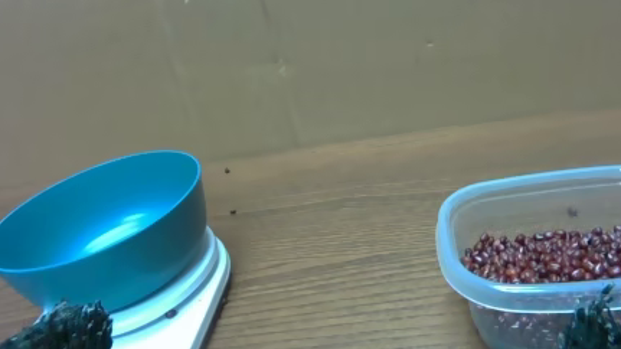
which way to nudge the arm for the blue bowl near 98,232, left or right
Tell me briefly.
=> Left for the blue bowl near 98,232.
Checking alignment with the white scale near 177,320: does the arm go left or right? Tell me briefly.
=> left
Quick one: depth of the white scale near 177,320? Answer in a sentence.
=> That's 347 mm.
Advance the TCP 700 mm along its approach direction: would it remain short of the blue bowl near 98,232? Reply YES or NO.
=> NO
